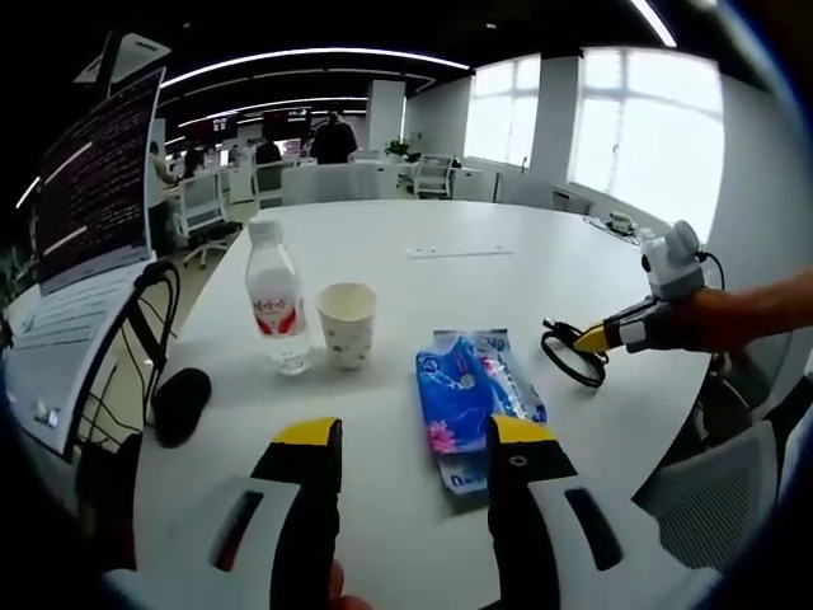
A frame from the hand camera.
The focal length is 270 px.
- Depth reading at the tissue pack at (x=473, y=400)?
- 239 millimetres
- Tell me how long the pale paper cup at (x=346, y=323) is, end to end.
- 96 millimetres
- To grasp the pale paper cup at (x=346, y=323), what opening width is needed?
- 53 millimetres
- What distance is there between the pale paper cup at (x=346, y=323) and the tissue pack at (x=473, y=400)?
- 141 millimetres
